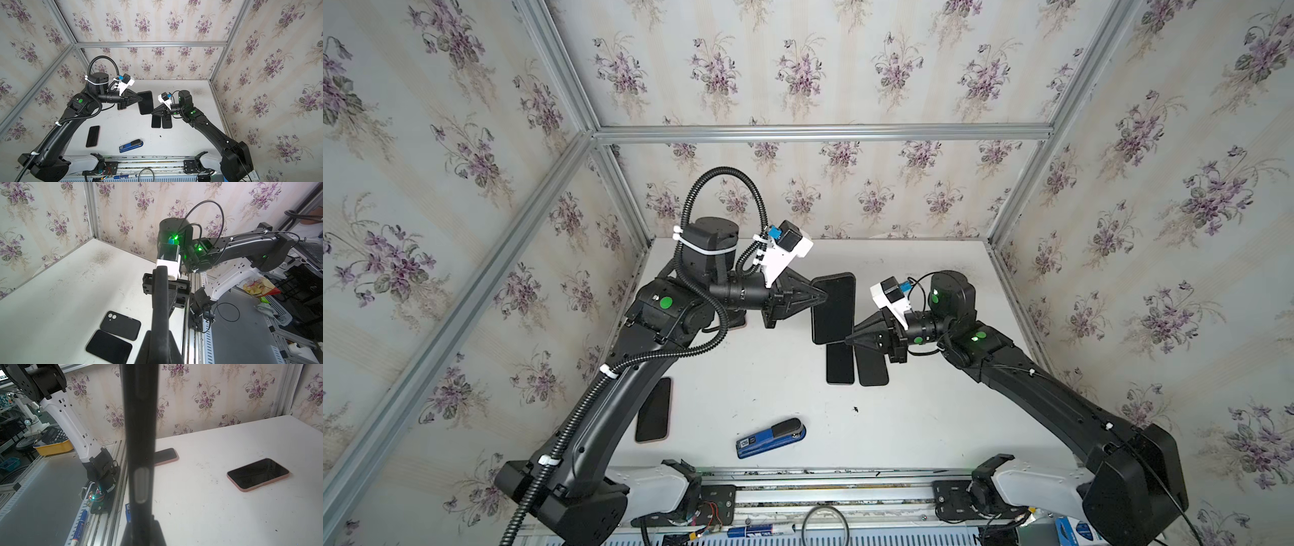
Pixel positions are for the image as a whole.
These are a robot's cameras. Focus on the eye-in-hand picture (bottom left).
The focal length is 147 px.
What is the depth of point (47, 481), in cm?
67.0
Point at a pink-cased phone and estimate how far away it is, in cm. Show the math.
Position in the image: (258, 474)
Edge pixels: (233, 483), (282, 466)
Apparent span = √((282 - 233)² + (483 - 466)²) = 52 px
Actual span ≈ 15.4 cm
Depth = focal length · actual span / apparent span = 147 · 15.4 / 52 = 43.5 cm
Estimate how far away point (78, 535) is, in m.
0.405
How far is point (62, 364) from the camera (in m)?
0.632
